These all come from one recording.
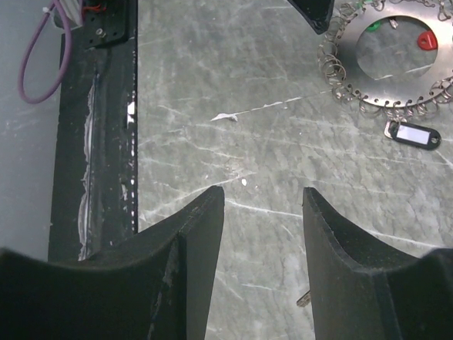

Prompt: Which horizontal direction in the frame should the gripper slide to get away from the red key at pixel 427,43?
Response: left

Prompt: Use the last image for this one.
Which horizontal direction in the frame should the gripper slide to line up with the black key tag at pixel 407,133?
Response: right

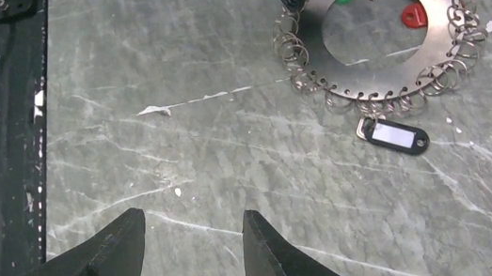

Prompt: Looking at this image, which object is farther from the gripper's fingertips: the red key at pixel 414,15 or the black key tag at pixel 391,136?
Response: the red key

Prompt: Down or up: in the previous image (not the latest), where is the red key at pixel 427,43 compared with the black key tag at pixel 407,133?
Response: up

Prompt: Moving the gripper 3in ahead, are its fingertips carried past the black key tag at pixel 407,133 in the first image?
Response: no

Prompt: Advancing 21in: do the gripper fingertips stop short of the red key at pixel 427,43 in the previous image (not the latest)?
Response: no

